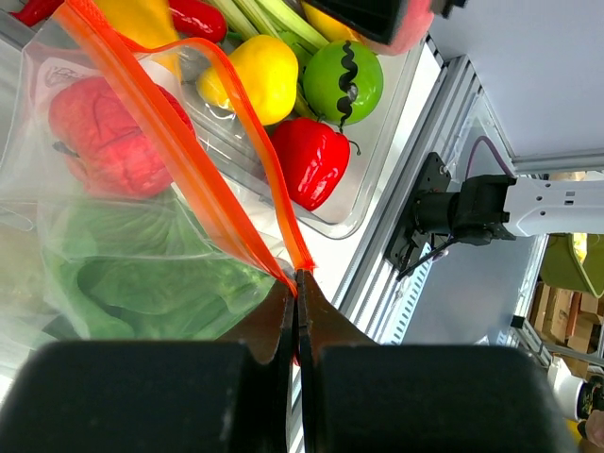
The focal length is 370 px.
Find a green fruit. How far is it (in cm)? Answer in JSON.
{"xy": [343, 80], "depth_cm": 35.3}
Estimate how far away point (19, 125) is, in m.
0.257
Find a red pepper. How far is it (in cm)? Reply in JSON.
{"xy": [313, 153], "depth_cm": 35.0}
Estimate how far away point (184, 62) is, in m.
0.328
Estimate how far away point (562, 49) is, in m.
0.578
